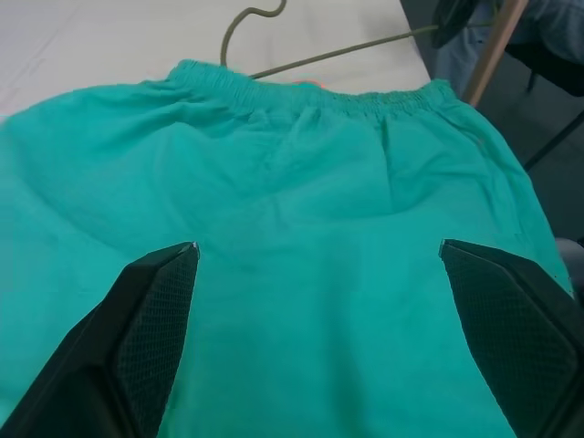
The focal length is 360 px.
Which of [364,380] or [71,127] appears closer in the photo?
[364,380]

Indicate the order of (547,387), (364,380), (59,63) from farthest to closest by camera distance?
(59,63)
(364,380)
(547,387)

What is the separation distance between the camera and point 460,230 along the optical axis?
210mm

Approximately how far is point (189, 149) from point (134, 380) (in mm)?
201

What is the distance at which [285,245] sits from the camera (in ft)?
0.666

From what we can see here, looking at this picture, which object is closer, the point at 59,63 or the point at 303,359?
the point at 303,359

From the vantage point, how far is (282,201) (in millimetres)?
221

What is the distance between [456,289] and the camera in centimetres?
9.8

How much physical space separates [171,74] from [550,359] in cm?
30.8

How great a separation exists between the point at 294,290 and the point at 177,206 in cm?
9.0

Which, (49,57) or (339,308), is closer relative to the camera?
(339,308)

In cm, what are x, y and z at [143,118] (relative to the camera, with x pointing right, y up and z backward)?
(-10.9, 7.7, -26.5)

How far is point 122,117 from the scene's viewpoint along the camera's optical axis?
26.8 cm

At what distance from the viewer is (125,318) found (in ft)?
0.209

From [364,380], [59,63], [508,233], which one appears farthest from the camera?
[59,63]

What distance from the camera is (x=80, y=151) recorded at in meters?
0.250

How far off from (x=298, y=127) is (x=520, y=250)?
163mm

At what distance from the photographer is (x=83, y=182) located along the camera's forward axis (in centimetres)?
23.1

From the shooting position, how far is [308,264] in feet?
0.643

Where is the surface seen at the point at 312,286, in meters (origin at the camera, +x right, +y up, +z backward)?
(0.011, -0.034, -0.188)

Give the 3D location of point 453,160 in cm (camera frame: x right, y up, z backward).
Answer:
(11.4, 4.3, -25.1)

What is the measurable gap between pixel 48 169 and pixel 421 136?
25.8 centimetres
